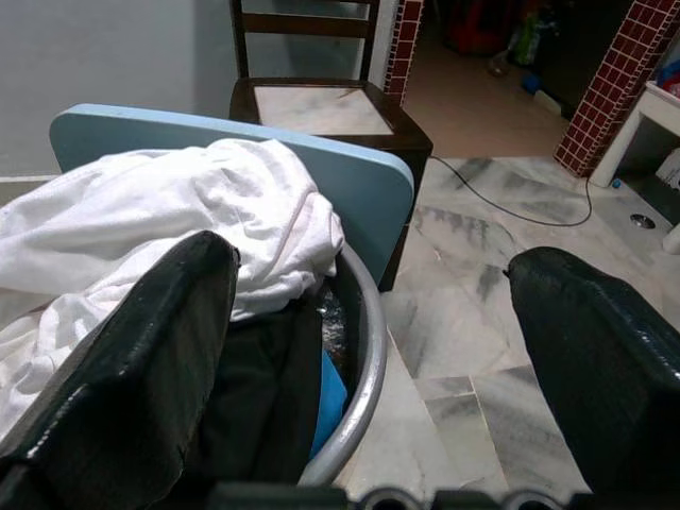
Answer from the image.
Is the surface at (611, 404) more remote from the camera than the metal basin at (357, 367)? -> no
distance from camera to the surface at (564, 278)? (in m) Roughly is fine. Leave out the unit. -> 0.08
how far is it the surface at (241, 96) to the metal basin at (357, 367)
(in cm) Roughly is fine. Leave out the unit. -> 84
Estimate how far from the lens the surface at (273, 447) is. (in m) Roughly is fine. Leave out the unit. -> 0.24
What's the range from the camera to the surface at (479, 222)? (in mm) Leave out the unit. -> 1423
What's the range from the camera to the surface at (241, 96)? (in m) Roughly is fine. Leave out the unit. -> 0.99
